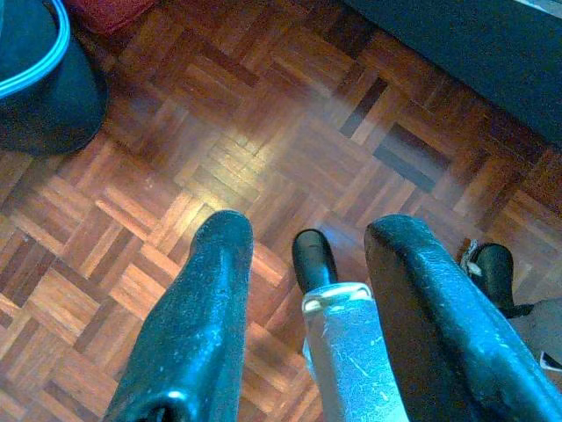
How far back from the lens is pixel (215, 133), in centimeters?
67.1 cm.

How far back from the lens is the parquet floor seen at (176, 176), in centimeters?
67.2 cm.

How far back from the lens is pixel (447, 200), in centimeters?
64.8 cm.

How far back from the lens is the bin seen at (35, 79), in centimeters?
42.7 cm.

